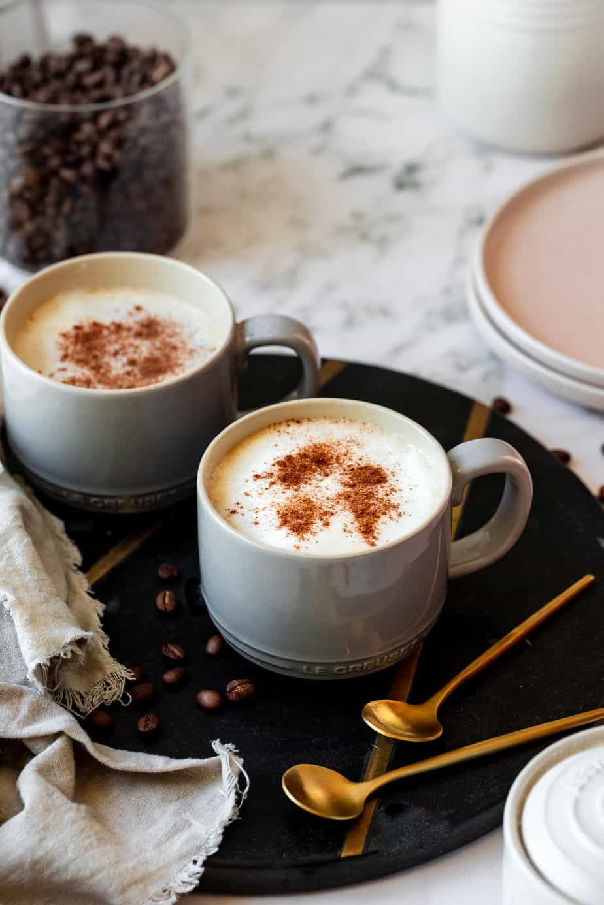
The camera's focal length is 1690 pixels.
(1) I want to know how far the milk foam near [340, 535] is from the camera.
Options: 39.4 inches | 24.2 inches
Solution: 24.2 inches
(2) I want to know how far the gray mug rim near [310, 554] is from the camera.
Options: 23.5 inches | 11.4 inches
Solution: 23.5 inches
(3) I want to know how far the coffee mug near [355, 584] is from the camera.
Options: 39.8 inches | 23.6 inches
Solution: 23.6 inches
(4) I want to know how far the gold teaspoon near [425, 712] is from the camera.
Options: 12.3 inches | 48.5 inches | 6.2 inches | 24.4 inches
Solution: 24.4 inches
